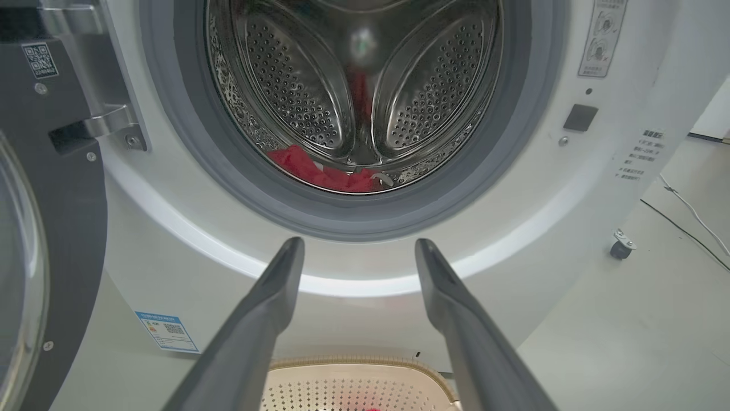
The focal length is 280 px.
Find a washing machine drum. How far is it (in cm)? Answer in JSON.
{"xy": [343, 117], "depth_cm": 61.3}
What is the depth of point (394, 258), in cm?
33.5
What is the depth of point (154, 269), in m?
0.356
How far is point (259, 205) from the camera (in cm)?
30.3
